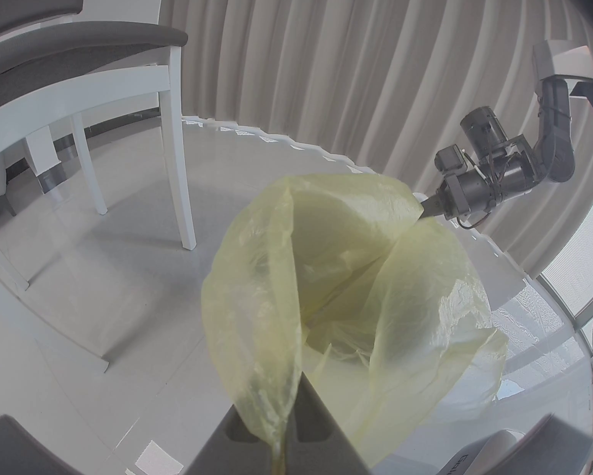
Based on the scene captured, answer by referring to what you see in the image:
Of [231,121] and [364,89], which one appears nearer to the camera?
[364,89]

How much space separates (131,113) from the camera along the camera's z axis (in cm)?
119.6

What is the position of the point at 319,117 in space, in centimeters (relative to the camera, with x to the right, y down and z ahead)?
(15.6, -76.1, 116.9)

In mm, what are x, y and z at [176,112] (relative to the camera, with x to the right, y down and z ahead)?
(-188, -213, 262)

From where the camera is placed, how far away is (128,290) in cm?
33.0

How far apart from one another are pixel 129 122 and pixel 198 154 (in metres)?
1.143

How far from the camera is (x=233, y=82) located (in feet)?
3.912

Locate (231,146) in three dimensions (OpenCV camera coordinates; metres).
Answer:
(-0.362, -0.530, 1.056)

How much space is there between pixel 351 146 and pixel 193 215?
103.7cm

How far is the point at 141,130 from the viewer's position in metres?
1.133

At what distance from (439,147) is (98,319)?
1509mm

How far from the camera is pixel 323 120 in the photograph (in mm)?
1180

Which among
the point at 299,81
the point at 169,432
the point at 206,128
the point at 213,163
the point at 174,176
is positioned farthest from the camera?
the point at 206,128

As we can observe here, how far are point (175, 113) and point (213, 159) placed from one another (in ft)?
2.191

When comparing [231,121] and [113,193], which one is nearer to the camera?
[113,193]

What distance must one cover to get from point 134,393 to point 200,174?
0.767 meters

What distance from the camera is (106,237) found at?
0.408 metres

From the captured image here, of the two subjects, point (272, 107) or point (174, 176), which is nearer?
point (174, 176)

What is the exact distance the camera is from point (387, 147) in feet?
3.537

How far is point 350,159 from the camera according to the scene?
1.229m

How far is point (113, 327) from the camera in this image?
10.38 inches

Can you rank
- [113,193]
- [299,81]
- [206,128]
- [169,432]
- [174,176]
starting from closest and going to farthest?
[169,432] < [174,176] < [113,193] < [299,81] < [206,128]

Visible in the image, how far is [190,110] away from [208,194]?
1.330 metres
